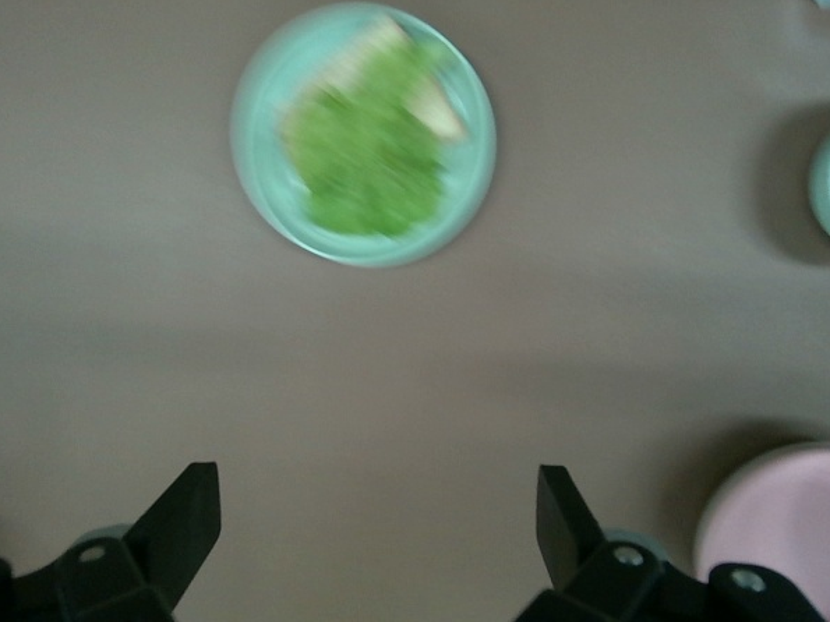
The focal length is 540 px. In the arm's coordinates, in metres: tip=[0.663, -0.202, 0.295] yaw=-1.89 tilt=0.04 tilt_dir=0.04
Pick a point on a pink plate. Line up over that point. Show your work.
Pink plate: at (780, 516)
Going straight down, the gripper lands at: (406, 349)
Gap right in the image ~ 0.307 m
Gap up in the image ~ -0.140 m
Image right, in the arm's axes = (cos(yaw), sin(yaw)) = (cos(-1.89), sin(-1.89)) = (-0.314, -0.949)
Image up, in the arm's axes = (-sin(yaw), cos(yaw)) = (0.949, -0.314)
Move = gap right * image right + gap up * image up = 0.307 * (-0.314, -0.949) + (-0.140) * (0.949, -0.314) = (-0.229, -0.247) m
Target = tip + move = (0.663, -0.202) + (-0.229, -0.247) = (0.434, -0.449) m
Distance to move = sqrt((-0.229)**2 + (-0.247)**2) = 0.337 m
Lined up before moving (within 0.02 m)? 0.337 >= 0.02, so no
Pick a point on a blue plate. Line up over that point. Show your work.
Blue plate: at (303, 46)
Going straight down, the gripper lands at: (406, 349)
Gap right in the image ~ -0.079 m
Gap up in the image ~ 0.252 m
Image right, in the arm's axes = (cos(yaw), sin(yaw)) = (cos(-1.89), sin(-1.89)) = (-0.314, -0.949)
Image up, in the arm's axes = (-sin(yaw), cos(yaw)) = (0.949, -0.314)
Move = gap right * image right + gap up * image up = -0.079 * (-0.314, -0.949) + 0.252 * (0.949, -0.314) = (0.264, -0.004) m
Target = tip + move = (0.663, -0.202) + (0.264, -0.004) = (0.927, -0.206) m
Distance to move = sqrt(0.264**2 + (-0.004)**2) = 0.264 m
Lined up before moving (within 0.02 m)? 0.264 >= 0.02, so no
